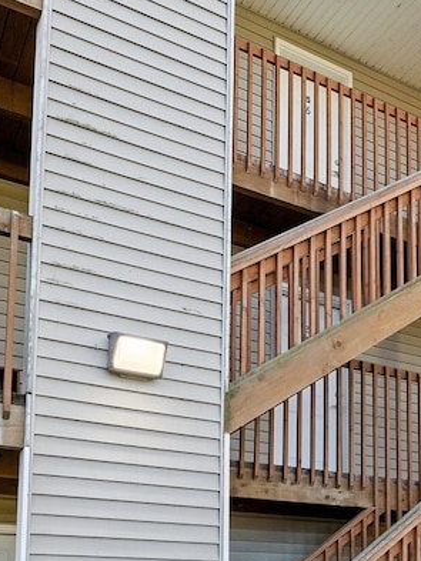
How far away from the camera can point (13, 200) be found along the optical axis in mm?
7484

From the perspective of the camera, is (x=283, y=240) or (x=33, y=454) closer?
(x=33, y=454)

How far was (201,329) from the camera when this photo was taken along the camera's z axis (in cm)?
580

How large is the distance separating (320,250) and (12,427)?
2.54 meters

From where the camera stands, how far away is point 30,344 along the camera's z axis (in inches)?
205

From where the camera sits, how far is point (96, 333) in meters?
5.42

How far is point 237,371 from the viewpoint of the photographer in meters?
6.08

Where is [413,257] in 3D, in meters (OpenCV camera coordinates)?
(1.49, -0.17, 6.88)

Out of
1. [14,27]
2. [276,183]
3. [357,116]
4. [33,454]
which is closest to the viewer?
[33,454]

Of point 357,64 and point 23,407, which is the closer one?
point 23,407

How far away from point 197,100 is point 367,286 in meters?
1.78

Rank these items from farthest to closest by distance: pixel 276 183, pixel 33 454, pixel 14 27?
pixel 276 183
pixel 14 27
pixel 33 454

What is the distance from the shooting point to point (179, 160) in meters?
5.96

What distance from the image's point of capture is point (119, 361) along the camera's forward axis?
5340mm

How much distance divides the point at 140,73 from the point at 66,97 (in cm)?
56

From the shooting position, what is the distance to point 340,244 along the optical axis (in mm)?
6645

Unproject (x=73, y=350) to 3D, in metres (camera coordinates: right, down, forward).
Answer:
(-0.76, 0.39, 5.32)

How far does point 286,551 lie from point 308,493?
129 cm

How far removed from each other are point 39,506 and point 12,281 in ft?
3.88

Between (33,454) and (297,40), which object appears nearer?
(33,454)

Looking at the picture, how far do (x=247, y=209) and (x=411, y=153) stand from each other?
95.4 inches

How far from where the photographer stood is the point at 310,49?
9726 mm

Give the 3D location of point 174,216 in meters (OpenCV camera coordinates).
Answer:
(-0.21, -0.39, 5.86)
